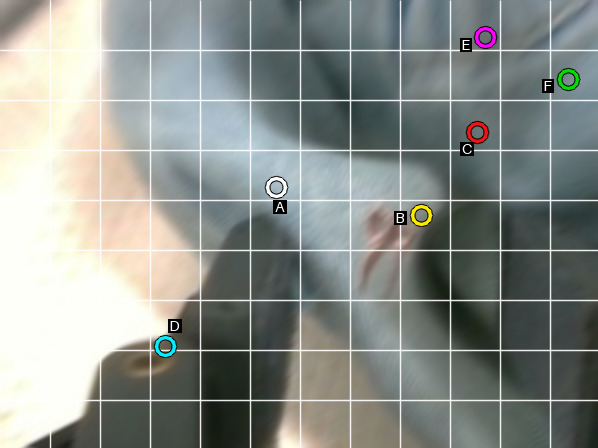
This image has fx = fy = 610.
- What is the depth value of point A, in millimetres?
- 100 mm.
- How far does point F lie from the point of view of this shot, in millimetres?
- 101 mm.
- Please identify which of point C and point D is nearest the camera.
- Point D.
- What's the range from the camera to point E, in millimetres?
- 109 mm.
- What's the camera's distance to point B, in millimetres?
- 102 mm.
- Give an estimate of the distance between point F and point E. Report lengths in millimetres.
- 17 mm.
